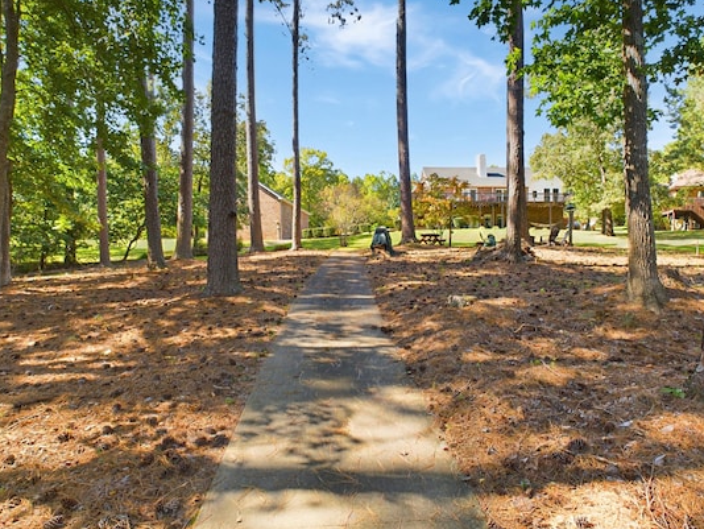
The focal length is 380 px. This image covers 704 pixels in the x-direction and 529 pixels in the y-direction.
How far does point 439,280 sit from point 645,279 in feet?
12.3

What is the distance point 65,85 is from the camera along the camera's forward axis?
8921 millimetres

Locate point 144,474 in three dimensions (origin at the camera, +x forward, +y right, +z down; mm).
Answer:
(2642, -1358, 1375)

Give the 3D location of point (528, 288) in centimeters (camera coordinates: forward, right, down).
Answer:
(657, 314, 41)

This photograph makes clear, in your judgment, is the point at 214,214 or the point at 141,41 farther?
the point at 141,41

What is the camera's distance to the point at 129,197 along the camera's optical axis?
21.4 metres

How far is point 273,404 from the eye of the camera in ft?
11.6

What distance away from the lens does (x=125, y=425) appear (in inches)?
126

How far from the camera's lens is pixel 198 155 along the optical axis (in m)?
25.7

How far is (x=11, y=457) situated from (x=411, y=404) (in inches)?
117

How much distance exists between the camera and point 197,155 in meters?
25.7

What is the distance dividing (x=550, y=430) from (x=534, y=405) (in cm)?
35

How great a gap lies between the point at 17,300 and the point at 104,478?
7.26 m

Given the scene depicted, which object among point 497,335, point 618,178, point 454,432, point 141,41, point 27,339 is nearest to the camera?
point 454,432

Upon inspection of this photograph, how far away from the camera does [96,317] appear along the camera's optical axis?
632 cm

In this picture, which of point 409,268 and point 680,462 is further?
point 409,268

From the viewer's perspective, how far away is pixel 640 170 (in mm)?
4804

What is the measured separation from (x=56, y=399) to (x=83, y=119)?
8.54m

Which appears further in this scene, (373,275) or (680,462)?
(373,275)

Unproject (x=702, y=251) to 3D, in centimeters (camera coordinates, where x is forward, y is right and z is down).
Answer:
(1449, 1417, -54)

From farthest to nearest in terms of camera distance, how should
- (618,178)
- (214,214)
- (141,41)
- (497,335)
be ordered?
(618,178)
(141,41)
(214,214)
(497,335)

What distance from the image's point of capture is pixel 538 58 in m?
5.34

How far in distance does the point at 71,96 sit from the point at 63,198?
9.04 ft
